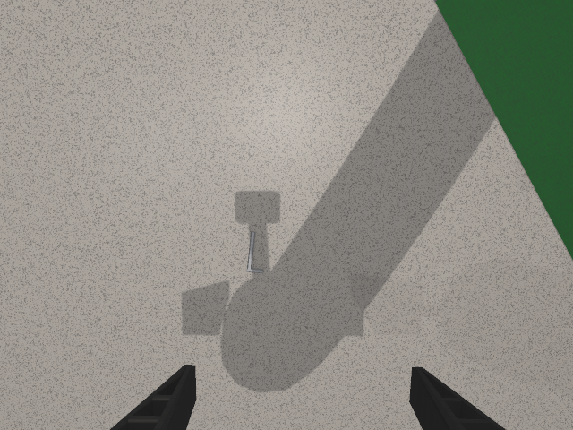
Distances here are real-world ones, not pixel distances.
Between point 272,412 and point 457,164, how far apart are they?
32.1 cm

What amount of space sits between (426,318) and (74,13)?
0.450 m

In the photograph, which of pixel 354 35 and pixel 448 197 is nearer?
pixel 354 35

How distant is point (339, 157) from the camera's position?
402mm

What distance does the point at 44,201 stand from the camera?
40.0 centimetres

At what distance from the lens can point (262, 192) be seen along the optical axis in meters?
0.405

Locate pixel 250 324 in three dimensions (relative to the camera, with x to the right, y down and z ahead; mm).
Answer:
(-37, 113, 426)

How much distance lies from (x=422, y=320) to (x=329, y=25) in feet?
1.007

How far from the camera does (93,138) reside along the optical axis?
0.393 metres

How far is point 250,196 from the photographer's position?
1.331 feet

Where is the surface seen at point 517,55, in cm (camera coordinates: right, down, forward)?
(69.8, -47.9, 124.4)

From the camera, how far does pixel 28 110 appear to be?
0.387 metres

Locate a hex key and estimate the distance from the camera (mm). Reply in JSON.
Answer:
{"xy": [252, 255], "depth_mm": 411}

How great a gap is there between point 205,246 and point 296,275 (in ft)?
0.316

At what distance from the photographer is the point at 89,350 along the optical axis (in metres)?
0.425

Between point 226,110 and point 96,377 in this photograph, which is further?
point 96,377

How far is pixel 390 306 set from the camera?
427 mm

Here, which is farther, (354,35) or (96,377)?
(96,377)
